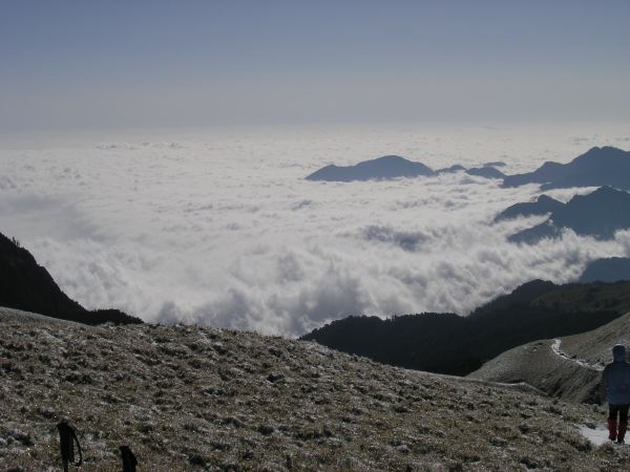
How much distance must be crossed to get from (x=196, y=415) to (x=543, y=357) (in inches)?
2430

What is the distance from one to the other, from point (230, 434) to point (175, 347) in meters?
11.6

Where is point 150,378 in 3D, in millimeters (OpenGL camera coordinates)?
(-6823, -5908, -23312)

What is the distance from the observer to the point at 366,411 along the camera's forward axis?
22.7 metres

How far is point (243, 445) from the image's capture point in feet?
54.8

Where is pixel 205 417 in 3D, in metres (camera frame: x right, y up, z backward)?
(-3.79, -6.29, -19.39)

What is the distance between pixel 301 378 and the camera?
27.1m

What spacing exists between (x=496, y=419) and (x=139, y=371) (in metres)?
15.6

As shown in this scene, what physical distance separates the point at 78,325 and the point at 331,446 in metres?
19.7

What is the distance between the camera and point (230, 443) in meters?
16.7

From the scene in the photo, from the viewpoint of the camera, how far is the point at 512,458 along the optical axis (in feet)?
60.0

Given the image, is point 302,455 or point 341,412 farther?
point 341,412

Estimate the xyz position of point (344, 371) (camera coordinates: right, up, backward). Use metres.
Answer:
(1.63, -7.41, -30.61)

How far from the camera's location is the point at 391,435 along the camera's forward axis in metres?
19.5

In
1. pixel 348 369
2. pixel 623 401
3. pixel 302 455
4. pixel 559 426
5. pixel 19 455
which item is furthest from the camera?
pixel 348 369

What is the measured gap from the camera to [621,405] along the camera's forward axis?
20.2m

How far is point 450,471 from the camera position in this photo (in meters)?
16.8

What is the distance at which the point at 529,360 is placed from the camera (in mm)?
72500

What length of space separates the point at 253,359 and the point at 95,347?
772 centimetres

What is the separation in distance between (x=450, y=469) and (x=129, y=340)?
17846 millimetres

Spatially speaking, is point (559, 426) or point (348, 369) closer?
point (559, 426)

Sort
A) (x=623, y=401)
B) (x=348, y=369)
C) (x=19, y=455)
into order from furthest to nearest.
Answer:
(x=348, y=369)
(x=623, y=401)
(x=19, y=455)
